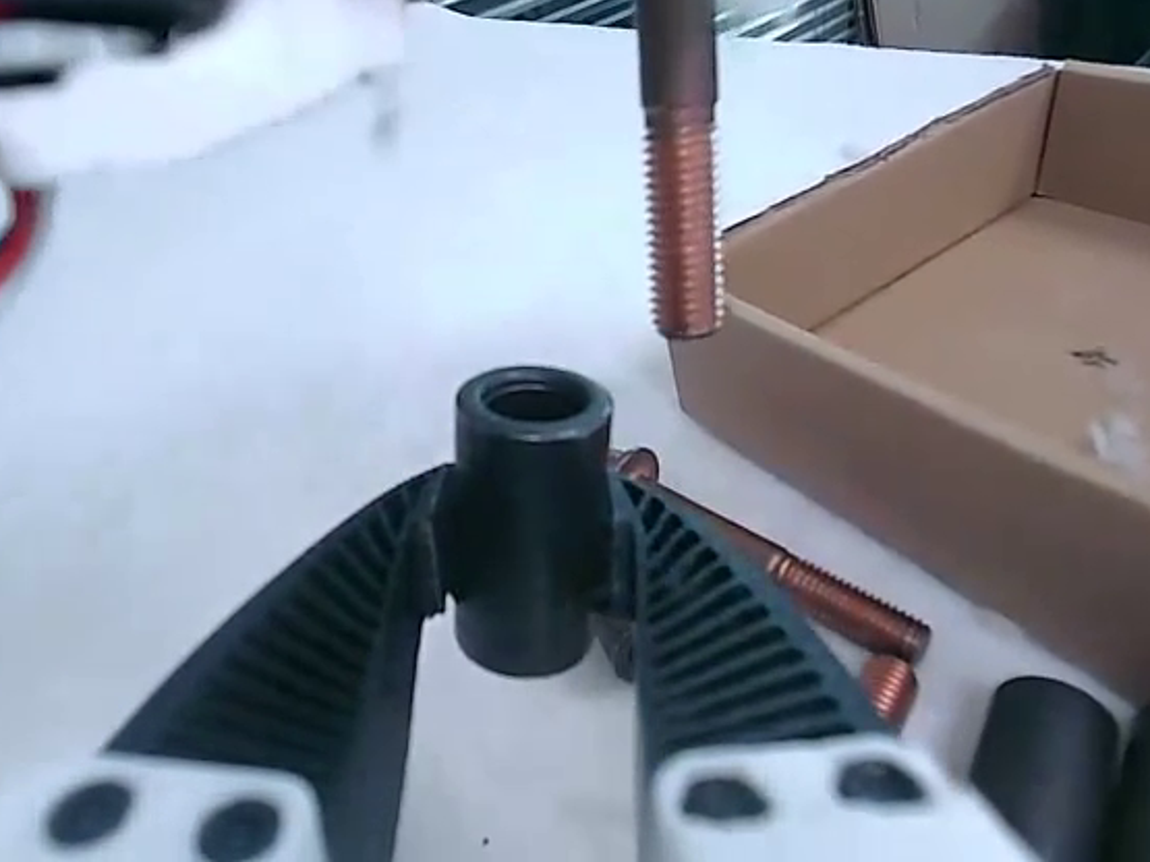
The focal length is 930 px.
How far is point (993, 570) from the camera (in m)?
0.167
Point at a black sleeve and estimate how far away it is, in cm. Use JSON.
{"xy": [533, 492], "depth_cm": 10.9}
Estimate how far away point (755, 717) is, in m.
0.083
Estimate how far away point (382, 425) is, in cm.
24.7
